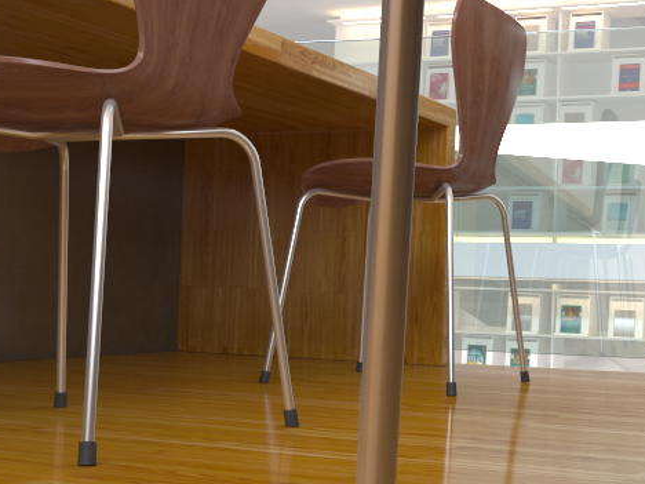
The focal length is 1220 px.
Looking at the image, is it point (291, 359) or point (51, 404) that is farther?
point (291, 359)

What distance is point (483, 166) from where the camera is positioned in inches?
89.2

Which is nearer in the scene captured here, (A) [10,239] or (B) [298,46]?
(B) [298,46]

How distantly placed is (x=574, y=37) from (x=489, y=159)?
715 mm

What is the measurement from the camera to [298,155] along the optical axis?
3.01 m

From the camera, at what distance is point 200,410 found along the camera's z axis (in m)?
1.71

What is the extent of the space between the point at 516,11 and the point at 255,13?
779 centimetres

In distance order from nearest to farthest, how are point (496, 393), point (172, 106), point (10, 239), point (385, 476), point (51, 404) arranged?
point (385, 476), point (172, 106), point (51, 404), point (496, 393), point (10, 239)

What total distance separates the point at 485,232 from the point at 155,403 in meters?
1.33

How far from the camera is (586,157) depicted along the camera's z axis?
2.84m

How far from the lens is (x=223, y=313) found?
3.09 meters

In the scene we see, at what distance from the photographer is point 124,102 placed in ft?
4.37

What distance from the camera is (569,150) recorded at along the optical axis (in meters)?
2.86

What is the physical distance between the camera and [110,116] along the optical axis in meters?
1.25

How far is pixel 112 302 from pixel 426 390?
3.38 feet

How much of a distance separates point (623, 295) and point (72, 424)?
1634 mm

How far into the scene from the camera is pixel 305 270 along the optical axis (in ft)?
9.81

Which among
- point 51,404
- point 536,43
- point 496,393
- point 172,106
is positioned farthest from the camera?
point 536,43

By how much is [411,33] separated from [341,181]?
6.22 ft

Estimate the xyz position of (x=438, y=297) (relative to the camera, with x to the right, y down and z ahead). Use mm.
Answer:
(271, 128, 2828)

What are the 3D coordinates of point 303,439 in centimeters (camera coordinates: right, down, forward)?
(-2, 23, 141)

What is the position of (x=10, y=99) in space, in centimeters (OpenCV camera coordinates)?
(-33, -15, 132)

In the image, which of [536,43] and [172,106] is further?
[536,43]
